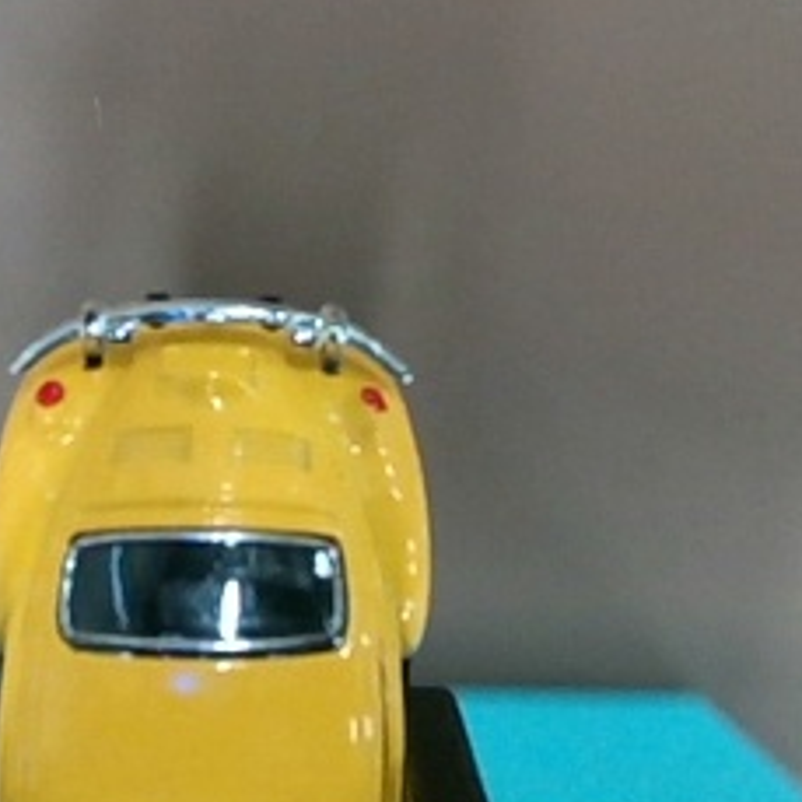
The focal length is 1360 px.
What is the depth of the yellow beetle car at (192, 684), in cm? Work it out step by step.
Physical span ≈ 3.9 cm
Endpoints: (1, 684), (401, 684)
Apparent span = 401 − 1 = 400 px
Distance from the camera = focal length × physical span ÷ apparent span = 1360 × 3.9 ÷ 400 = 13.3 cm
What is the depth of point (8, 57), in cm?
31.8
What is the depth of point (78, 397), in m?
0.14
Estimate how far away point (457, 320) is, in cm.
36.2
